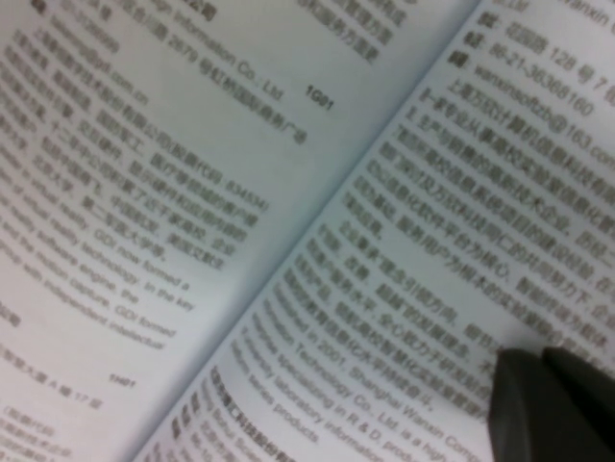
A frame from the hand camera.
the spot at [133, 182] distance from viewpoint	13.8 centimeters
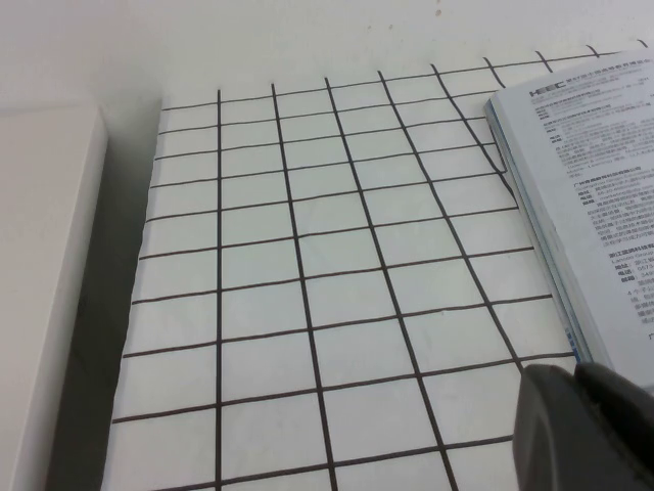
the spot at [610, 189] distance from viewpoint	41.4 centimeters
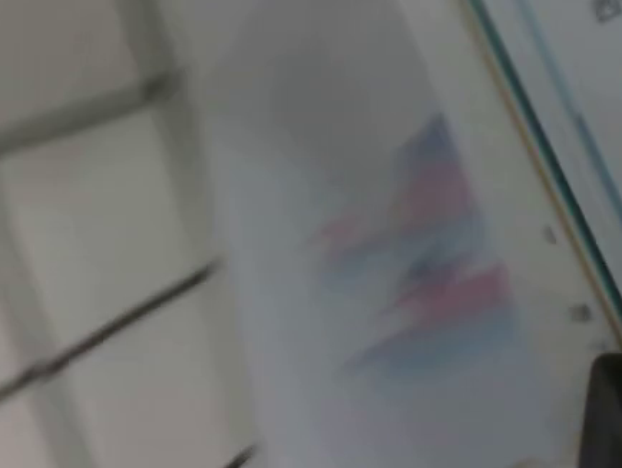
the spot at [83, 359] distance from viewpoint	21.8 centimeters
